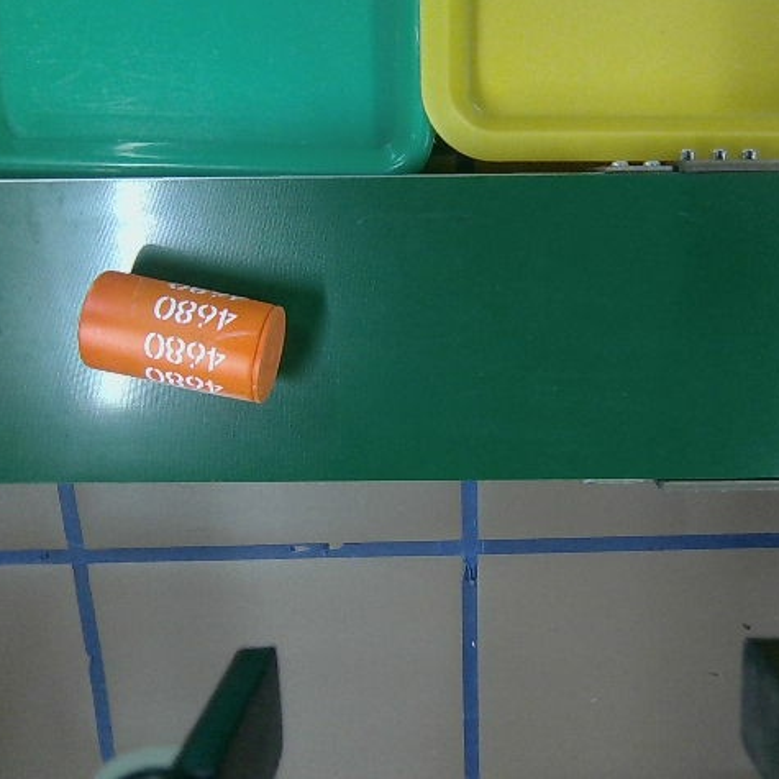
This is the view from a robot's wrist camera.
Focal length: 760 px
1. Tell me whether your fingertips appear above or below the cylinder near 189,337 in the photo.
below
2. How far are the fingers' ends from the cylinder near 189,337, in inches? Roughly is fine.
9
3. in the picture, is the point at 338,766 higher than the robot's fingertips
no
